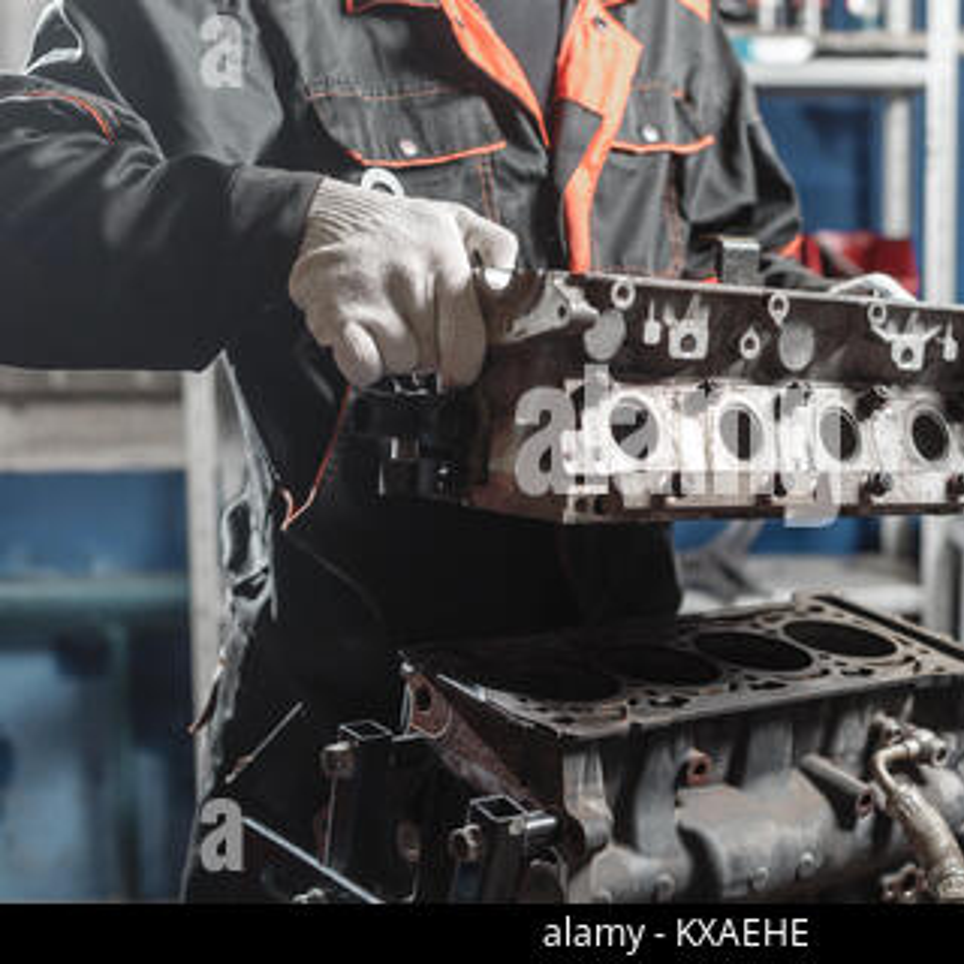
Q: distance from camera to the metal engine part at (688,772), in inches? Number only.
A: 41.9
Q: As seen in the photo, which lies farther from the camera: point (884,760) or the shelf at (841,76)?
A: shelf at (841,76)
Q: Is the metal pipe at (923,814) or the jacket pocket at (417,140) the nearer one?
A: metal pipe
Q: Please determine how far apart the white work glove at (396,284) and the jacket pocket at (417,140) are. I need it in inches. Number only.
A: 11.2
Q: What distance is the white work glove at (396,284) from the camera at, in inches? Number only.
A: 39.6
